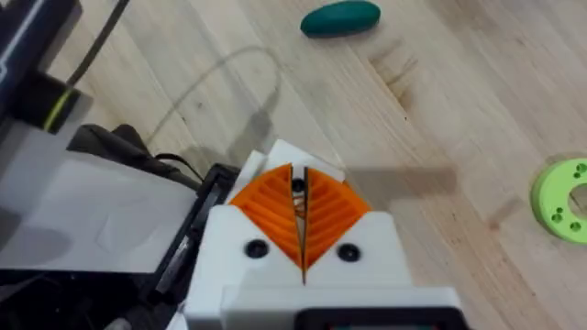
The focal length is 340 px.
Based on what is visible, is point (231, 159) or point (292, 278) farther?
point (231, 159)

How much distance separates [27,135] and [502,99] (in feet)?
1.385

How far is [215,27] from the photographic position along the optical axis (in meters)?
0.427

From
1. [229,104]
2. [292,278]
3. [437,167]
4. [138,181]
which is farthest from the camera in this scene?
[229,104]

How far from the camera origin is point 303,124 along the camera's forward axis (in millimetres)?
406

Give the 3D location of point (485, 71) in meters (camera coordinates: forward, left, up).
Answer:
(0.382, -0.215, 0.101)

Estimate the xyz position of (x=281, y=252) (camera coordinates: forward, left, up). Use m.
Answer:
(0.118, 0.006, -0.033)

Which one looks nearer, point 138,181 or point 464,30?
point 138,181

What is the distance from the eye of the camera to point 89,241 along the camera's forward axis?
16.9 cm

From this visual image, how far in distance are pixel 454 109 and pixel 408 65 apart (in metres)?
0.073

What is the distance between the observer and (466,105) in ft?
1.255

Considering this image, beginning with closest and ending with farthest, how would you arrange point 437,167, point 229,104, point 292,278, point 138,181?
point 292,278, point 138,181, point 437,167, point 229,104

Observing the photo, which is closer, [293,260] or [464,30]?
[293,260]

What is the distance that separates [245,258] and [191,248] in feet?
0.366

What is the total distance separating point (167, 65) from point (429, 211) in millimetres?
370

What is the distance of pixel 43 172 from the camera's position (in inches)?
5.62

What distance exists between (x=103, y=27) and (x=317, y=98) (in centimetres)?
30.6

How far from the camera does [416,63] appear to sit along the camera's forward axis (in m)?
0.392

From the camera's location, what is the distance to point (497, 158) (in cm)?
37.6

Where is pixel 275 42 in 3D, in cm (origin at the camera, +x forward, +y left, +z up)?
(41.6, 2.7, 14.6)

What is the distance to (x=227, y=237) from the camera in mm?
125

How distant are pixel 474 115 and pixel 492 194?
0.091 metres

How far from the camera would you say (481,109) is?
0.380 meters
